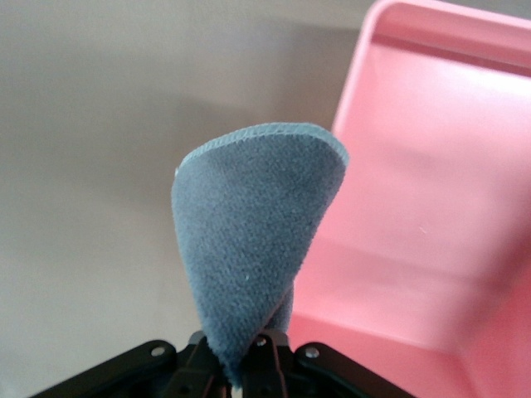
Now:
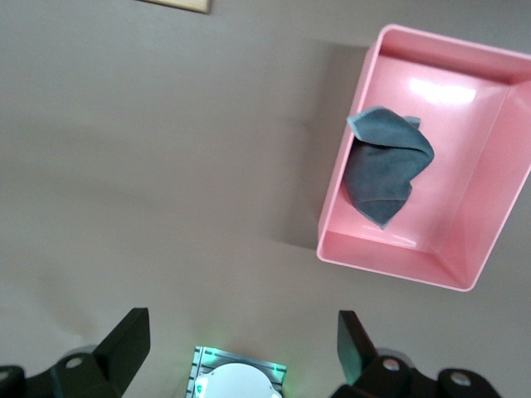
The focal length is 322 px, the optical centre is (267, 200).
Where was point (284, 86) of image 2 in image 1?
[212, 100]
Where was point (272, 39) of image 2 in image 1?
[185, 16]
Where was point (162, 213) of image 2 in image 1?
[61, 272]
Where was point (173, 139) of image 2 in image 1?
[56, 177]
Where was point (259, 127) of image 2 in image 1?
[178, 164]
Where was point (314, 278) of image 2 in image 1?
hidden
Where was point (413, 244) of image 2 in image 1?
[422, 338]
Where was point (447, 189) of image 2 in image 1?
[486, 270]
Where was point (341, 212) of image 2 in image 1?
[312, 290]
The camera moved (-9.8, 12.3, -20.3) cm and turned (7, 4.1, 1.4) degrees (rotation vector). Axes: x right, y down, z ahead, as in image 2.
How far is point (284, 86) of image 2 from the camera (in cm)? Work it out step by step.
Match in image 1: (212, 100)
Lens distortion: small
With the camera's turn undone = (212, 100) rotated by (-7, -4.1, -1.4) degrees = (188, 142)
Parallax in x = 188 - 284 = -96 px
Pixels from centre = 188 - 267 = -79 px
Depth = (focal length * move right - pixels from centre * move ahead) / parallax = (322 * (-9.8) - (-79) * (-20.3)) / (-96) = (-3155.6 - 1603.7) / (-96) = -4759.3 / (-96) = 49.6 cm
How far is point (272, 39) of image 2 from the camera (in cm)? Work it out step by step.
Match in image 1: (185, 16)
Lens distortion: small
With the camera's turn undone = (185, 16) rotated by (-7, -4.1, -1.4) degrees = (162, 64)
Parallax in x = 162 - 272 = -110 px
Pixels from centre = 162 - 267 = -105 px
Depth = (focal length * move right - pixels from centre * move ahead) / parallax = (322 * (-9.8) - (-105) * (-20.3)) / (-110) = (-3155.6 - 2131.5) / (-110) = -5287.1 / (-110) = 48.1 cm
